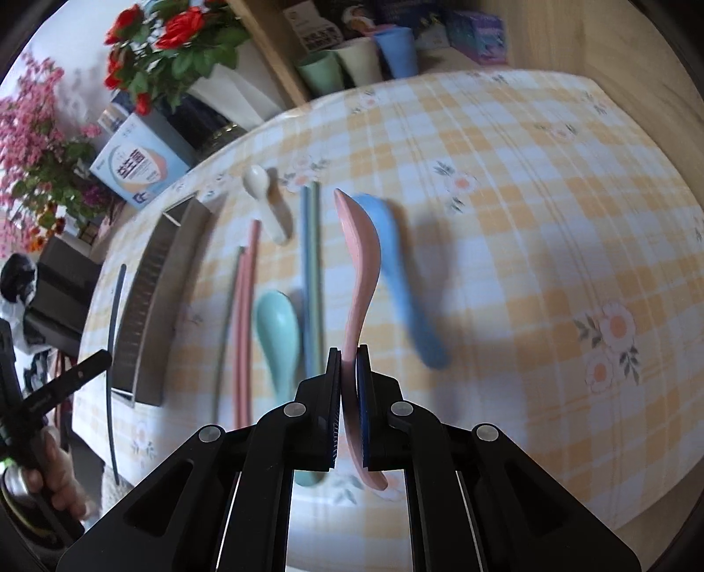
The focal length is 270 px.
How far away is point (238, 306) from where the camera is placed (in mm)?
244

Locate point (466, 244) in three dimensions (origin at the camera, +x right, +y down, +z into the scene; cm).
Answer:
(9.0, -3.6, 19.0)

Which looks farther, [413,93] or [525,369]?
[413,93]

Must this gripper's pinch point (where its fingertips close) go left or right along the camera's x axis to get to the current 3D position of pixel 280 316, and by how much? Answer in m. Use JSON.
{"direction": "left", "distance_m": 0.052}

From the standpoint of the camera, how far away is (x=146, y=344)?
9.00 inches

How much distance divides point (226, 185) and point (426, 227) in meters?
0.316

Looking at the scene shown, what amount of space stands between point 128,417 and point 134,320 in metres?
0.137

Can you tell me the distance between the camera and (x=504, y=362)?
147 mm

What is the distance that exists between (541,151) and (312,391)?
11.70 inches

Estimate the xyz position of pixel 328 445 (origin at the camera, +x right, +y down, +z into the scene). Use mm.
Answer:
(-5, 41, 64)

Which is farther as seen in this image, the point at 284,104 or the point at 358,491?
the point at 284,104

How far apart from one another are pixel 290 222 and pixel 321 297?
0.100m

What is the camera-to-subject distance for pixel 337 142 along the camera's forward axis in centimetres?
30.8

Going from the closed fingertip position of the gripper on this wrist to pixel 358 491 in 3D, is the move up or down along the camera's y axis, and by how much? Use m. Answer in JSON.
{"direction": "down", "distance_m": 0.093}

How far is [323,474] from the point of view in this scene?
0.155 metres

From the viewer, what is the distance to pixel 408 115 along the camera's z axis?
28.9 centimetres

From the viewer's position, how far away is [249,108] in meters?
0.375

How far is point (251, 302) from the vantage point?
241 mm

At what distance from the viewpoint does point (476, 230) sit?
19.2 cm

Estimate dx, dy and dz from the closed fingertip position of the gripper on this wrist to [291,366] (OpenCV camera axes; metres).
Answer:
(-0.041, 0.016, 0.057)

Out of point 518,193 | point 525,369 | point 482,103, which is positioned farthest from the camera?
point 482,103

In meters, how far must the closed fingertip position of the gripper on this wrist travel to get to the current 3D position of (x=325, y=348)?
0.069

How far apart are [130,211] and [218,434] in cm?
100.6

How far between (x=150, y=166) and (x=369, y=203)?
0.651m

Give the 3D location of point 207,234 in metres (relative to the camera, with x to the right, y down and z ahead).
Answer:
(-0.187, -0.078, 0.325)

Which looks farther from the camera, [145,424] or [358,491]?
[145,424]

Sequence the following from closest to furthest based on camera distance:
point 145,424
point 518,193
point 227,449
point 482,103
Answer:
point 227,449
point 518,193
point 145,424
point 482,103
